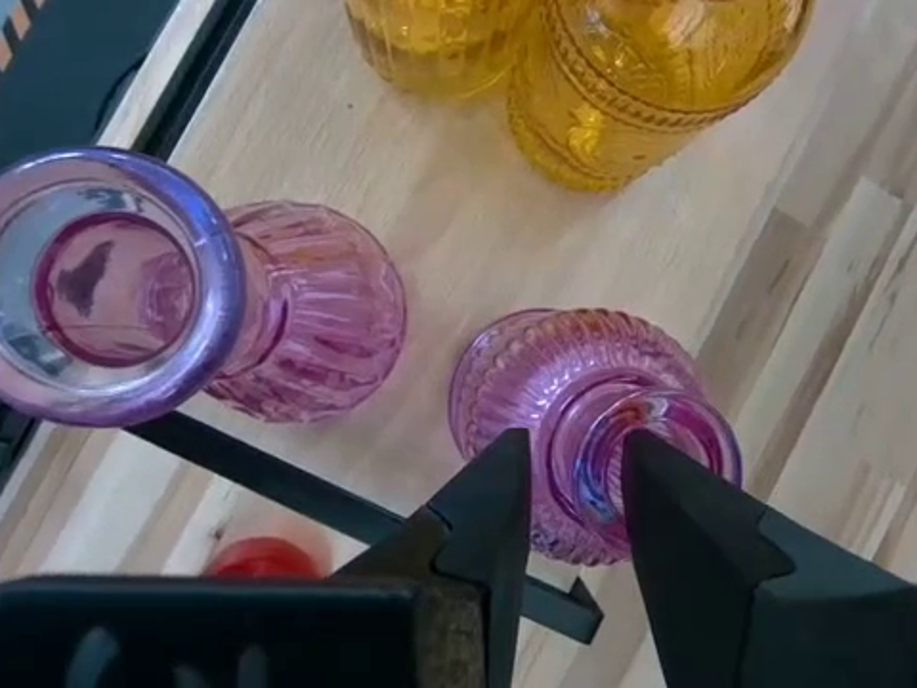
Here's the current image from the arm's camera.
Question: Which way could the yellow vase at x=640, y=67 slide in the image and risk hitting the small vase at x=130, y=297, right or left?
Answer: left

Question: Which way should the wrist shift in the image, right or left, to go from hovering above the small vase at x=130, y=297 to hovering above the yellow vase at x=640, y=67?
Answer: right

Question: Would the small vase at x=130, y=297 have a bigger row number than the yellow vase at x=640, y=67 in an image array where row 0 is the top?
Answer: yes

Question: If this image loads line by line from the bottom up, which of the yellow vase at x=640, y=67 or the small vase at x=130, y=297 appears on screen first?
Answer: the small vase

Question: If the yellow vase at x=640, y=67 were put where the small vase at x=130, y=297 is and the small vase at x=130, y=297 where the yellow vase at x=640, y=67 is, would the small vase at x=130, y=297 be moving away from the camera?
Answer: yes

